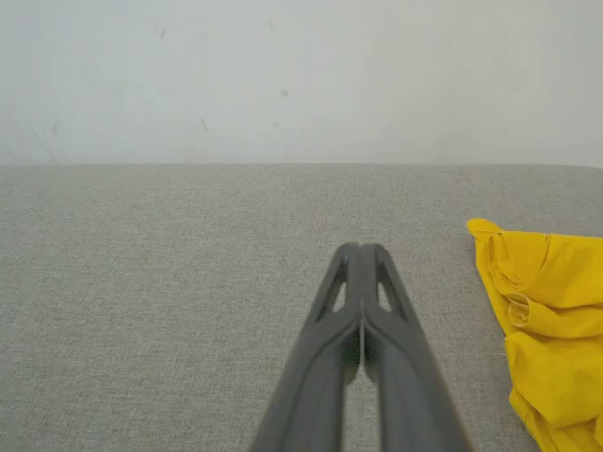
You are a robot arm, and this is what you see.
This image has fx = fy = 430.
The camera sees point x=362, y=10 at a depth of 0.529 meters.
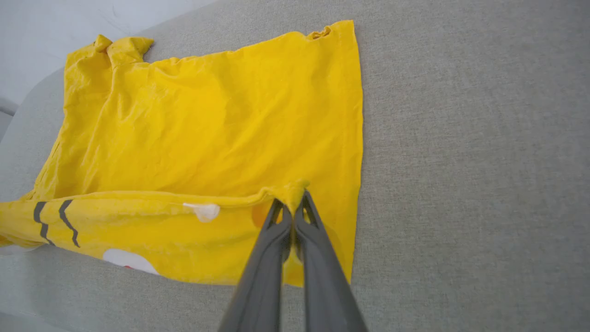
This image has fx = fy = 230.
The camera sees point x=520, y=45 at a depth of 0.182 meters.
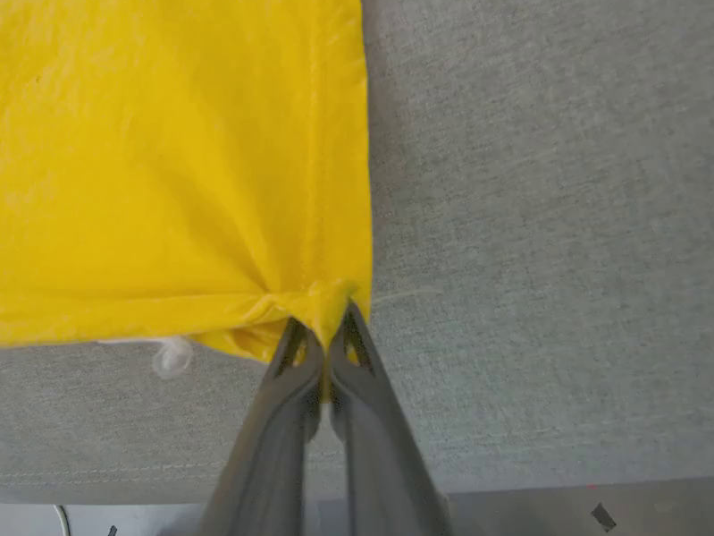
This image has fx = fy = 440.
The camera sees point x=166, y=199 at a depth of 0.148 meters.
